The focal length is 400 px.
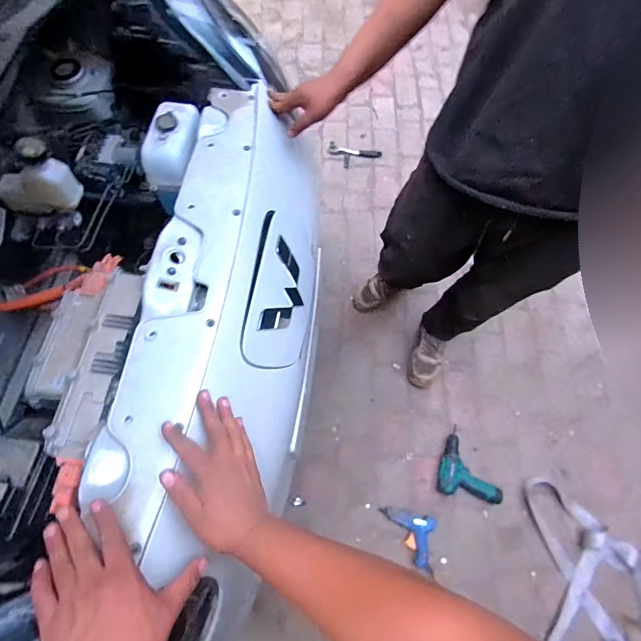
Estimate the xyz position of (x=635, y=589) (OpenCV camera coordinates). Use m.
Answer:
(0.938, 0.799, 1.182)

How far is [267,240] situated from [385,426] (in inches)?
35.05

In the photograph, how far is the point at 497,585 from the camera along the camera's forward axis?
3.815 ft

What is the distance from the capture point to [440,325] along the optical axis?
1313mm

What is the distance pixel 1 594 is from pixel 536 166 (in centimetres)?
85.6

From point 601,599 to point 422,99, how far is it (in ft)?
6.758

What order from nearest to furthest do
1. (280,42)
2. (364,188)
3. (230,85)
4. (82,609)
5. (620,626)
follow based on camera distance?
(82,609)
(230,85)
(620,626)
(364,188)
(280,42)

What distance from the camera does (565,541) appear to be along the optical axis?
1.230 metres

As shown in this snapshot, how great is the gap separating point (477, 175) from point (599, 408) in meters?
1.202

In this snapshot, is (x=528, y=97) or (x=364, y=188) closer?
(x=528, y=97)

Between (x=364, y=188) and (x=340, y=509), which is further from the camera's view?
(x=364, y=188)

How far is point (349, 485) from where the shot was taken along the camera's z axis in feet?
4.087

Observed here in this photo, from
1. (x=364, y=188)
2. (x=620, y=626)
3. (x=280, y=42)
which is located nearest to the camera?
(x=620, y=626)

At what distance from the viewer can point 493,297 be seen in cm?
94.0

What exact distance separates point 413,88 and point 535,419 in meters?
1.602

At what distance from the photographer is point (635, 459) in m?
1.336

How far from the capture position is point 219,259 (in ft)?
2.056

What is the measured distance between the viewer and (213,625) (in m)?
0.530

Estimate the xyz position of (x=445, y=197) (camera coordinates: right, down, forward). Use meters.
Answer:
(0.257, -0.254, 0.817)

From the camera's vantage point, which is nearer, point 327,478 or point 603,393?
point 327,478

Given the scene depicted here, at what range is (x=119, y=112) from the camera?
0.930m

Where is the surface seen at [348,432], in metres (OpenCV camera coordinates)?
(0.093, 0.368, 1.308)

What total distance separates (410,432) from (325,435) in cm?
28.9
